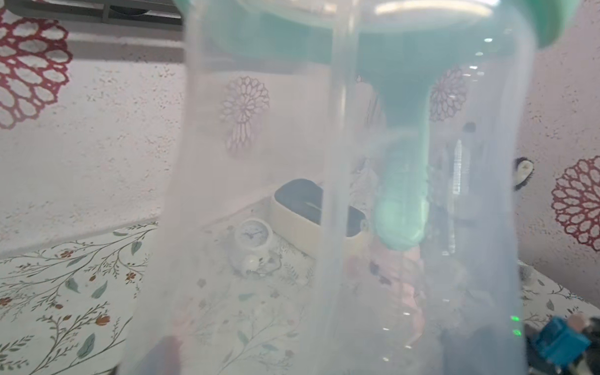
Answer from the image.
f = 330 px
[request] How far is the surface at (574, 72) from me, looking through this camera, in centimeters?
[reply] 57 centimeters
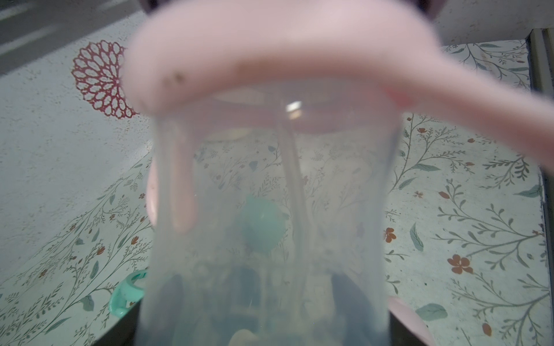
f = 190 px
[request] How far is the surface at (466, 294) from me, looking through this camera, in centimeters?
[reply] 18 centimeters
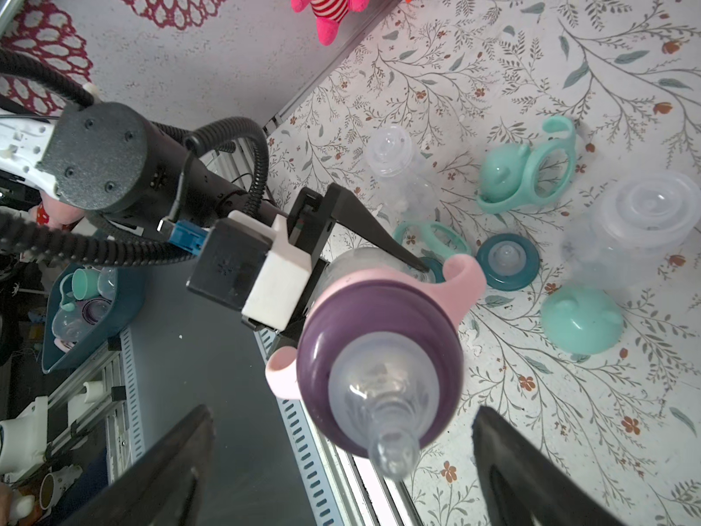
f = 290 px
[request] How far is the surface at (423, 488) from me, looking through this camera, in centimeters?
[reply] 36 centimeters
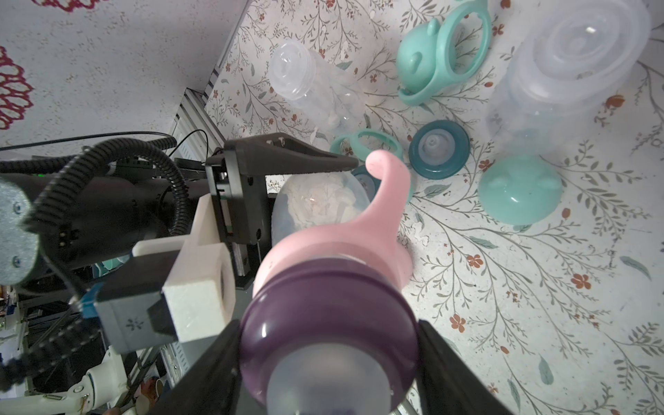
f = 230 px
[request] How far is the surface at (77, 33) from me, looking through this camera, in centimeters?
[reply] 43 centimeters
